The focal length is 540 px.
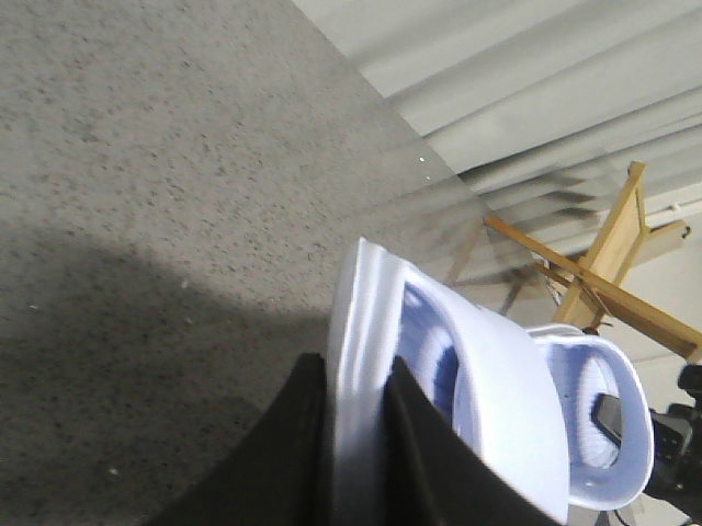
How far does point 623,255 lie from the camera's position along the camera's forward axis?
1067mm

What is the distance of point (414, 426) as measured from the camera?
8.4 cm

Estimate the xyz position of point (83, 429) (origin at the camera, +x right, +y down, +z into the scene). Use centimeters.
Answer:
(-9.8, 6.9, 20.0)

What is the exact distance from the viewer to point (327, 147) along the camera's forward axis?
0.472 metres

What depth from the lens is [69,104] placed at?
0.238 m

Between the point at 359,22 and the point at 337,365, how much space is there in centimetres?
51.6

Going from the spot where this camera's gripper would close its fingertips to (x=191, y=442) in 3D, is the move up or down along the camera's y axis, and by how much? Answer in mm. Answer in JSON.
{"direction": "down", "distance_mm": 57}

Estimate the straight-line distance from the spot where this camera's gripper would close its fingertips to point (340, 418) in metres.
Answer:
0.023

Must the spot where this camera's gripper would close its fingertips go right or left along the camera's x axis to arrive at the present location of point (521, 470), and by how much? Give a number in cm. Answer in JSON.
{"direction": "right", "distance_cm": 4.2}

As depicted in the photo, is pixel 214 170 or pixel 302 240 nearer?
pixel 214 170

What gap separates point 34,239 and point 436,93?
56.6 cm

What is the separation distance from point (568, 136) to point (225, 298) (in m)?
0.722

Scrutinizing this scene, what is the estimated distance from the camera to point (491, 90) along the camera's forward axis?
27.41 inches

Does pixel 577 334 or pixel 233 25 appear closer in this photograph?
pixel 577 334

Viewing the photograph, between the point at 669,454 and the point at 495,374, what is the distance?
34.9cm

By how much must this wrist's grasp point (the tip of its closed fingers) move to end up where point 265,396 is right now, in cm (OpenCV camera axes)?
(-4.7, 5.3, 18.3)

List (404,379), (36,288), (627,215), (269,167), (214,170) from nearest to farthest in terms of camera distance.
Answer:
1. (404,379)
2. (36,288)
3. (214,170)
4. (269,167)
5. (627,215)

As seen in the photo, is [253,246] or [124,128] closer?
[124,128]

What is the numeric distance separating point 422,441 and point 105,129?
0.227 meters

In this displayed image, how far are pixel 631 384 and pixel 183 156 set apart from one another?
0.951 feet

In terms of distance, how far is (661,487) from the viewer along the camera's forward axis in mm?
393

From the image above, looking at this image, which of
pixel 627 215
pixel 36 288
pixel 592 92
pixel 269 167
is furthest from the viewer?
pixel 627 215

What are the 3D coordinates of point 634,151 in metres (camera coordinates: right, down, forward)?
(0.486, -0.154, 0.937)

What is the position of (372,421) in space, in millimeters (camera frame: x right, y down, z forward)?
(4, 32, 95)

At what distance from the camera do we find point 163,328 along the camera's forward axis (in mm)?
248

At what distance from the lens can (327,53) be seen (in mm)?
540

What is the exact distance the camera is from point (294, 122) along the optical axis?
429mm
